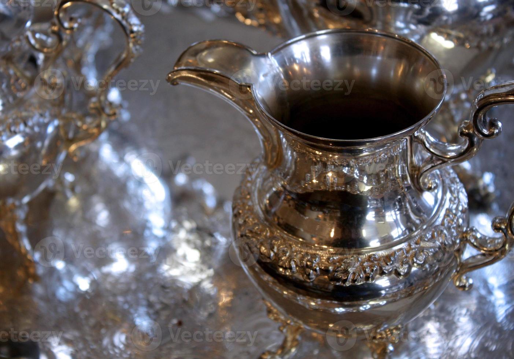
The range from the camera to the pitcher rim at x=358, y=140 is 0.33 metres.
In this image, pixel x=304, y=0 is behind pixel x=355, y=234 by roughly 0.11 metres.
In this image, the depth of pixel x=9, y=197 is roughly 0.47 metres.
The estimated distance from the pitcher rim at x=358, y=140 to pixel x=9, y=197 is 0.22 metres.
The Euclidean distance from pixel x=304, y=0 to pixel x=355, y=234 measures 0.16 metres.
Looking through the camera, pixel x=353, y=133 is about 0.39 metres away.
